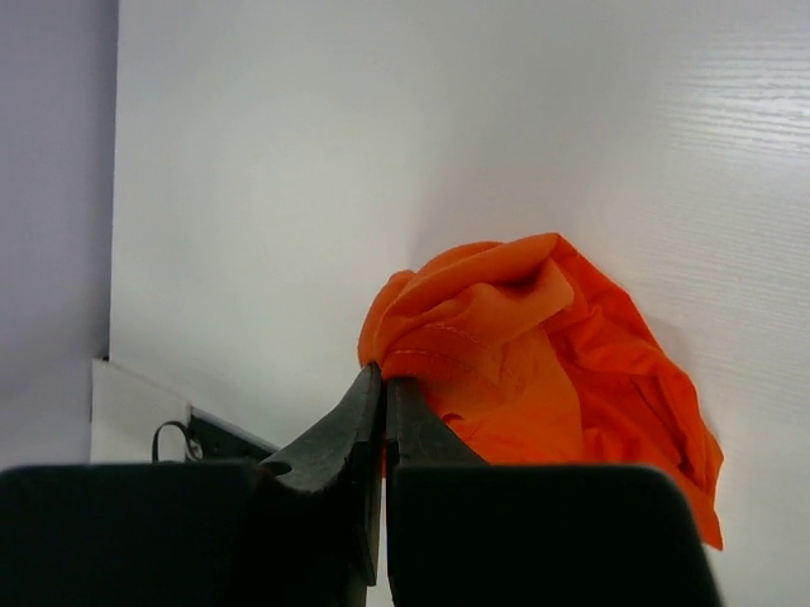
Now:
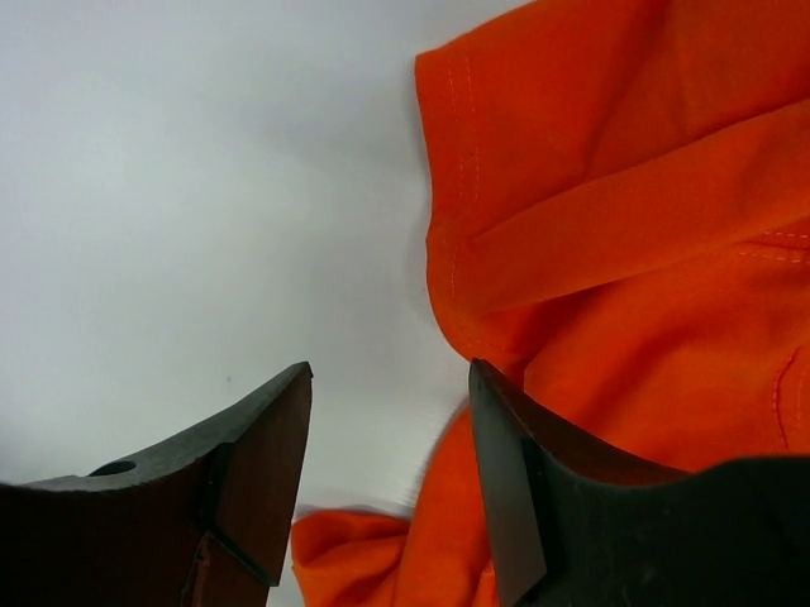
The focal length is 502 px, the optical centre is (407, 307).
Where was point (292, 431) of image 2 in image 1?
on the gripper
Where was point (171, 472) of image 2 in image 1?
on the gripper
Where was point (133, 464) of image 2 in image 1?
on the gripper
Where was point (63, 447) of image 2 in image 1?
[307, 390]
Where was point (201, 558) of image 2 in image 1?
on the gripper
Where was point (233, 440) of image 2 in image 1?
on the gripper
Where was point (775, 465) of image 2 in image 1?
on the gripper
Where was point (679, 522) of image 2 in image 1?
on the gripper
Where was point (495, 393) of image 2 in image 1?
on the gripper
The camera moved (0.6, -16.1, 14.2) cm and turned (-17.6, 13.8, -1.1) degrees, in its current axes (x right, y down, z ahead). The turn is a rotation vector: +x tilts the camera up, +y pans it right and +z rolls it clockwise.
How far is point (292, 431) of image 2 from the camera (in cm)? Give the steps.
Same point in image 1: it moves with the camera, so can't triangulate
Depth by eye ≈ 12.1 cm
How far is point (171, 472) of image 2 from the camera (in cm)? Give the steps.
Same point in image 1: it moves with the camera, so can't triangulate
Depth by eye ≈ 6.9 cm
